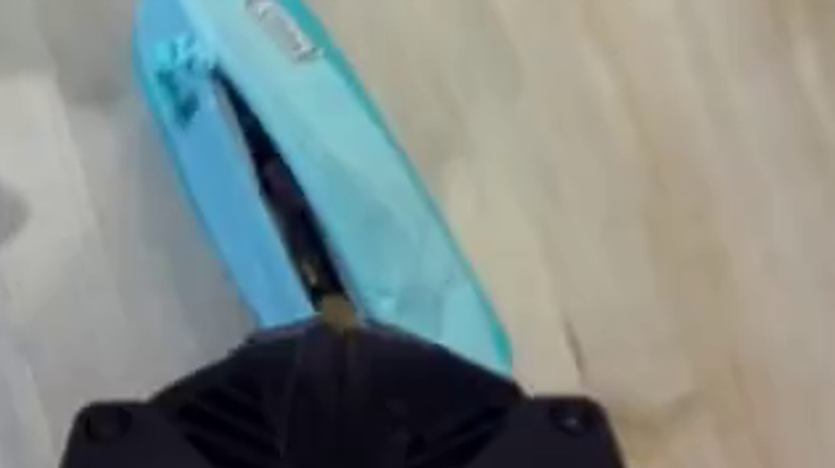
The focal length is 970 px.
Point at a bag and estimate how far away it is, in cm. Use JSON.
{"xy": [350, 186], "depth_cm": 35.1}
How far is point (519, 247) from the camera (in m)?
0.423
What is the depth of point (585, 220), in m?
0.425
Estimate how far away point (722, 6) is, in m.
0.436
